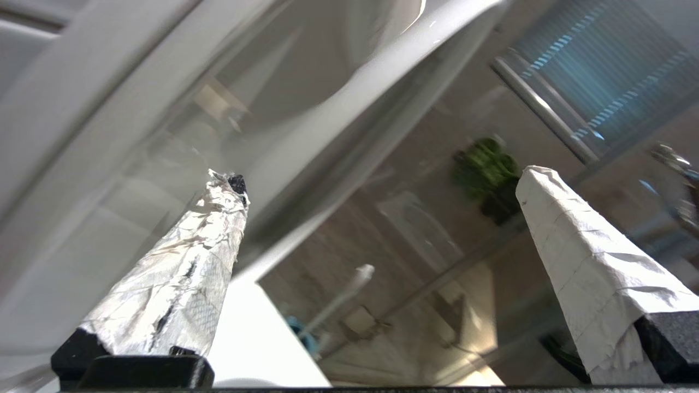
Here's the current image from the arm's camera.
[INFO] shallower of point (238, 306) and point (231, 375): point (231, 375)
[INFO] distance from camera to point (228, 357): 43 centimeters
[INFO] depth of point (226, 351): 43 centimeters
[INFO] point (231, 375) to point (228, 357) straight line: 2 centimeters
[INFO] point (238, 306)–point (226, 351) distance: 7 centimeters
